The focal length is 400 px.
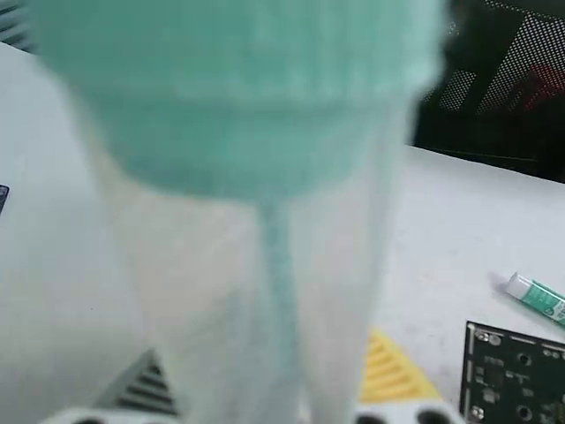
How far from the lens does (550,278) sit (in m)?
0.330

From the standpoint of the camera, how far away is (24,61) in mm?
504

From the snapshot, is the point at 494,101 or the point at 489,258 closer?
the point at 489,258

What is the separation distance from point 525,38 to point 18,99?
1.936ft

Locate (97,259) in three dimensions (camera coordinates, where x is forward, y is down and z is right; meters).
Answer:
(0.295, 0.033, -0.137)

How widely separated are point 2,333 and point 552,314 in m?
0.381

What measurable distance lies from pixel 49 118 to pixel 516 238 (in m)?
0.474

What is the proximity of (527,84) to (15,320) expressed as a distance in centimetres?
60.5

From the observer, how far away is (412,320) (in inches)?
11.32

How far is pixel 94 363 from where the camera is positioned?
240 millimetres

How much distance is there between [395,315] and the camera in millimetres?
289

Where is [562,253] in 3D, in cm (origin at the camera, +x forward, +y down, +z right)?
(35.5, 3.4, 24.9)

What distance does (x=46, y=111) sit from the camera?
16.79 inches

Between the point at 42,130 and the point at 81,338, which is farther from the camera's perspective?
the point at 42,130

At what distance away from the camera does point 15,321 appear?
0.252 metres

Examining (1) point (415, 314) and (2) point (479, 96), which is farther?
(2) point (479, 96)

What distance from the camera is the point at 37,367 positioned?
9.23 inches
